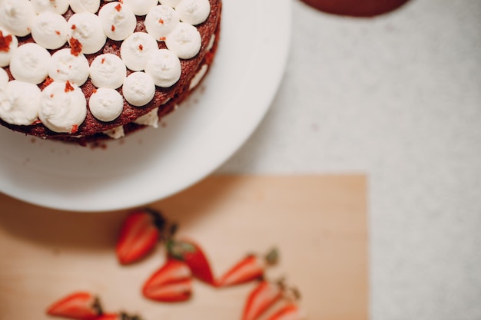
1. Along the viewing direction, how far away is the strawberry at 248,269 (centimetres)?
49.7 cm
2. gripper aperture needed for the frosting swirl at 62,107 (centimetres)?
2.5 cm
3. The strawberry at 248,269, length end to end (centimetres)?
4.3 cm
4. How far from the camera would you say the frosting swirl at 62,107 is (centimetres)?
38.9 cm
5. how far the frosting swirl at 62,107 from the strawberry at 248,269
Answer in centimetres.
17.2 cm
